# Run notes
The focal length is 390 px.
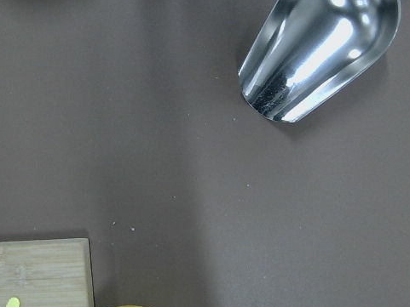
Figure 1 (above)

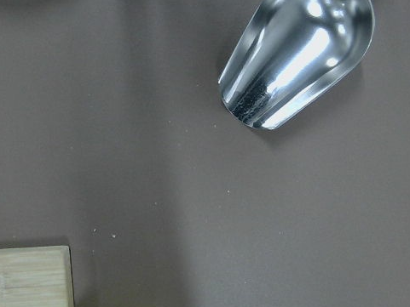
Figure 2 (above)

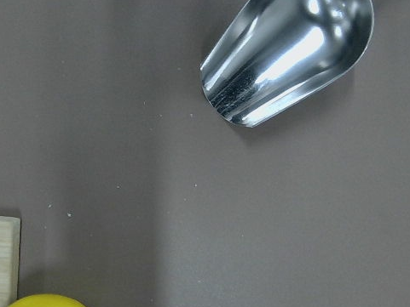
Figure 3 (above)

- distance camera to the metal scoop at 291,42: 0.325 metres
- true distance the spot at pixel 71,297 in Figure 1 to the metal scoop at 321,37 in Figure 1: 0.328 metres
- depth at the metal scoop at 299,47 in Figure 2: 0.347 metres
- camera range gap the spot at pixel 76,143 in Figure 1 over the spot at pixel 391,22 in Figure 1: 0.062 metres
